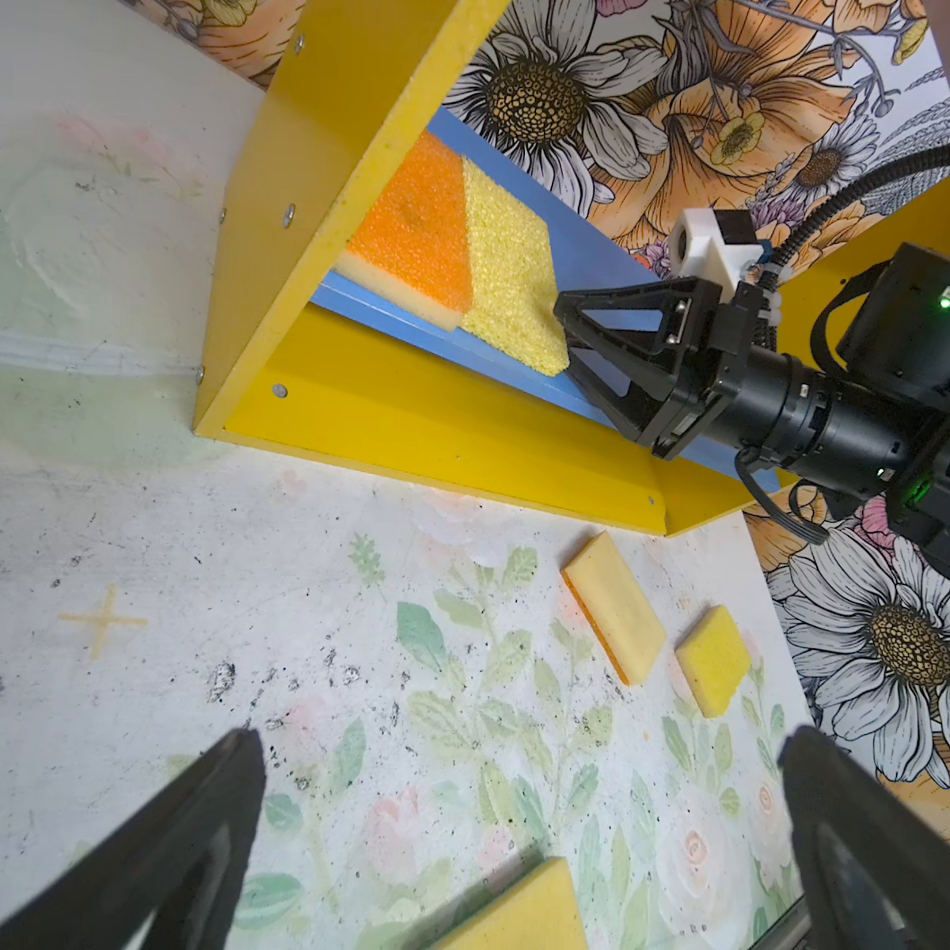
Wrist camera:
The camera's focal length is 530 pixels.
> up or down in the picture so the gripper points at the blue board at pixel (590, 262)
up
> Which side of the fingers is the smaller bright yellow sponge at pixel (532, 918) on, and how far over? [m]
0.006 right
> How far must I push the gripper forward so the fingertips line up with the blue board? [m] Number only.
0.403
